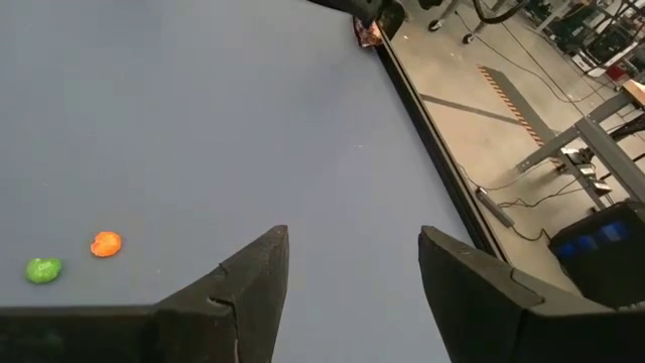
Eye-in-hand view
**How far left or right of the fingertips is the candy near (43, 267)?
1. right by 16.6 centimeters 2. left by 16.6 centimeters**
2

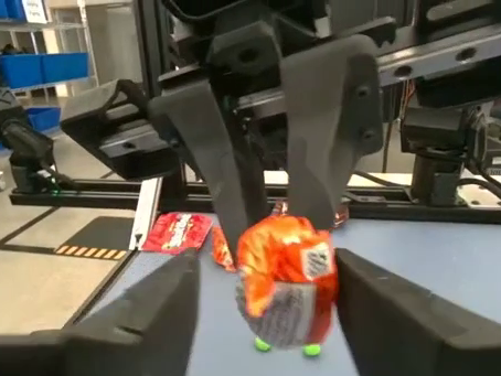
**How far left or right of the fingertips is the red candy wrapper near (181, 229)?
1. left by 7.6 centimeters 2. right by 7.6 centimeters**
1

